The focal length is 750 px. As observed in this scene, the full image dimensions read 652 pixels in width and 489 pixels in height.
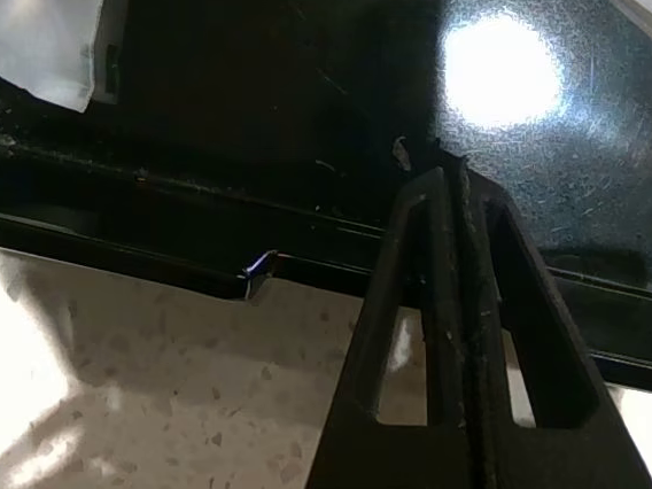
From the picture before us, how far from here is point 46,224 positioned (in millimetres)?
108

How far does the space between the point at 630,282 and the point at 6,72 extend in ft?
0.40

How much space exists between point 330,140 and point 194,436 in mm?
72

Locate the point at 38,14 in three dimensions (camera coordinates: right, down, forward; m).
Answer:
(-0.048, -0.039, 0.130)

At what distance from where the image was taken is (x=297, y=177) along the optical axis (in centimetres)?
14.6

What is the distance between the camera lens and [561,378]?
0.09 m

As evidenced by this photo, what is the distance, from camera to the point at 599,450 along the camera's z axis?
7.7 centimetres

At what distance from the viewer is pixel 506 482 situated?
0.242 ft

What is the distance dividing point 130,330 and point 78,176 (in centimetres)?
3.7

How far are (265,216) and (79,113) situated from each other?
4.1 centimetres

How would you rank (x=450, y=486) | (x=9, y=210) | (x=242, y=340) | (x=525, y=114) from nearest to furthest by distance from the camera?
(x=450, y=486), (x=9, y=210), (x=525, y=114), (x=242, y=340)

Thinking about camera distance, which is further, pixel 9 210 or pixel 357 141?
pixel 357 141

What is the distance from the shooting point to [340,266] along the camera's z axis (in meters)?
0.12

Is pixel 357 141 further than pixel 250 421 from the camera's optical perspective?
No

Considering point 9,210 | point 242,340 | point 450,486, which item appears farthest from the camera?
point 242,340

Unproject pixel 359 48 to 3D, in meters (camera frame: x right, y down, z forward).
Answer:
(0.007, -0.037, 0.139)

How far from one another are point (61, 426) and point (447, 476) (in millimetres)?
117

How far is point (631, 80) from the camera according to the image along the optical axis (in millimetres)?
135

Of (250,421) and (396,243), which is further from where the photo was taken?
(250,421)

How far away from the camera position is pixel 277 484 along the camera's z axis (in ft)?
0.55

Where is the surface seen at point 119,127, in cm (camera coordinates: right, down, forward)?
(-3.9, -2.2, 14.7)

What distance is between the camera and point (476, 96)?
0.14 metres
